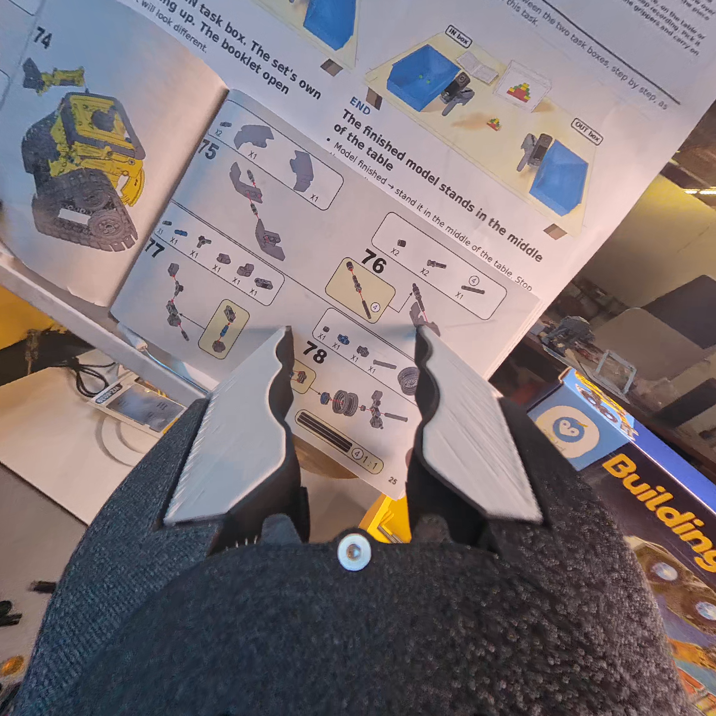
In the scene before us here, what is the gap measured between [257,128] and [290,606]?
182 mm

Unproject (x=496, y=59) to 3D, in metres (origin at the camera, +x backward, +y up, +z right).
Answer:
(-0.137, 0.136, 0.063)

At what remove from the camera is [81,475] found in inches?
9.31

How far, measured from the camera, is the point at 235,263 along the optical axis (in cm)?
15.3

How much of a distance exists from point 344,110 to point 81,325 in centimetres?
16.9

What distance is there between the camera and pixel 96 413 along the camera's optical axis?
271mm

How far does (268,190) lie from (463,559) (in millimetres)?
164

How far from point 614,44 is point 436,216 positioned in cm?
10.3

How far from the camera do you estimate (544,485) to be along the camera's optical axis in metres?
0.07

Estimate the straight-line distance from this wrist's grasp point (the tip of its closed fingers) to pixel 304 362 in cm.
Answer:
3.2

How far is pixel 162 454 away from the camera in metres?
0.07

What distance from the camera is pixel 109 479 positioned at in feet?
0.80

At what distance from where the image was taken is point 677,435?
1.22 metres

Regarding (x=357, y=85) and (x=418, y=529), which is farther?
(x=357, y=85)

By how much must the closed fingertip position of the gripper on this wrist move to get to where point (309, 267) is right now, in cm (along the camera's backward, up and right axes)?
(0.0, 3.1, -2.5)

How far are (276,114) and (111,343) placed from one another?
14.1 centimetres

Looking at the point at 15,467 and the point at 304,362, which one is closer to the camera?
the point at 304,362

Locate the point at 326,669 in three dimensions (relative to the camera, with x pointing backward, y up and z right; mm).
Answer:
(-40, -41, -4)

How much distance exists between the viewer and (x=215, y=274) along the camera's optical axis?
0.15 metres

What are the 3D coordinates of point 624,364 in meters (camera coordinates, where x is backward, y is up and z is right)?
(-1.384, -0.032, 1.229)

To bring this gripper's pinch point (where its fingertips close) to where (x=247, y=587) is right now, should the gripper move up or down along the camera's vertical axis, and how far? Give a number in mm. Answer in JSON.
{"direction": "down", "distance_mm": 50}

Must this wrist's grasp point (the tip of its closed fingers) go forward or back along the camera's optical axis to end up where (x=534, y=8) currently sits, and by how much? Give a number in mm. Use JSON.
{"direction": "back", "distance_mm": 18}

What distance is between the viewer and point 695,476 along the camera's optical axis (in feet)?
0.78

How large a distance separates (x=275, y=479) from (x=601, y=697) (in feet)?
0.20

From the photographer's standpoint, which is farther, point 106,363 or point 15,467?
point 106,363

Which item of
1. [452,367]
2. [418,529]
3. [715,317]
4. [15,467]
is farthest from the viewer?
[715,317]

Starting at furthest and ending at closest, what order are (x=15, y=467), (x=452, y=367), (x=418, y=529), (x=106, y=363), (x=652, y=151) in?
(x=106, y=363) > (x=15, y=467) > (x=652, y=151) > (x=452, y=367) > (x=418, y=529)
